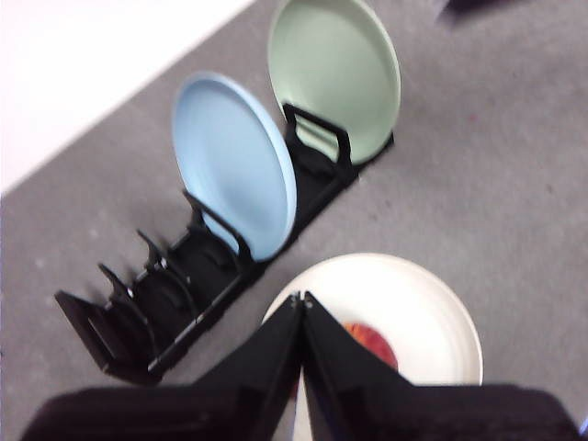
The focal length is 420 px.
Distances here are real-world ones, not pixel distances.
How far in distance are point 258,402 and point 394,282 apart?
1.178 feet

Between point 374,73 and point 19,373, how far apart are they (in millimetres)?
529

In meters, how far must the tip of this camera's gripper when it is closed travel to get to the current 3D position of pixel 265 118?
0.260

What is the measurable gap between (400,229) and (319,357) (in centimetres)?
38.5

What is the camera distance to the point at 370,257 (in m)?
0.426

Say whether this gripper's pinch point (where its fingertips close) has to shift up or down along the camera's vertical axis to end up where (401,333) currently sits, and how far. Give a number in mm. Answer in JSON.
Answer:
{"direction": "down", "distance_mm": 78}

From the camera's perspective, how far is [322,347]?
0.306 feet

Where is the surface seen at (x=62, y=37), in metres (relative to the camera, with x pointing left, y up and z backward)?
(0.361, 0.279, -0.633)

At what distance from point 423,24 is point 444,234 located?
0.376m

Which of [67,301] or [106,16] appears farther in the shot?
[106,16]

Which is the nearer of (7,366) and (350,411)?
(350,411)

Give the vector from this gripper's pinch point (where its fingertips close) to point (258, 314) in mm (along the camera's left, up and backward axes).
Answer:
(46, -74, -315)

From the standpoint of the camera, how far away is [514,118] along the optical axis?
50.0 cm

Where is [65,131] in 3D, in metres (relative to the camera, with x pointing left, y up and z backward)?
(0.396, 0.151, -0.706)

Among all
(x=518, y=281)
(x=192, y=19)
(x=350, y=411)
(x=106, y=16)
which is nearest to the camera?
(x=350, y=411)

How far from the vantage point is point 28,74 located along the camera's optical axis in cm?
62.8

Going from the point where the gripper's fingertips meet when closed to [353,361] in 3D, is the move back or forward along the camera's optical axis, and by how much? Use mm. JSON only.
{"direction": "back", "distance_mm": 45}

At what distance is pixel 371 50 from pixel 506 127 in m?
0.192

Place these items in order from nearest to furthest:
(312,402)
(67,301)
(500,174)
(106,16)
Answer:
(312,402)
(67,301)
(500,174)
(106,16)

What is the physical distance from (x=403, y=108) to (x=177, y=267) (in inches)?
13.95

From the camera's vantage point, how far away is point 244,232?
1.556 feet

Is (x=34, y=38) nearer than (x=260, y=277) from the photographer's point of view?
No

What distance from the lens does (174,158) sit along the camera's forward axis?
0.627 m

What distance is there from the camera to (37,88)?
2.114 feet

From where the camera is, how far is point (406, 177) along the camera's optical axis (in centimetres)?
49.5

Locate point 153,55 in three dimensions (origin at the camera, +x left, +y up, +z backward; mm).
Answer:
(261, 294, -743)

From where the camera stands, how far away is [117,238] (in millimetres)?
567
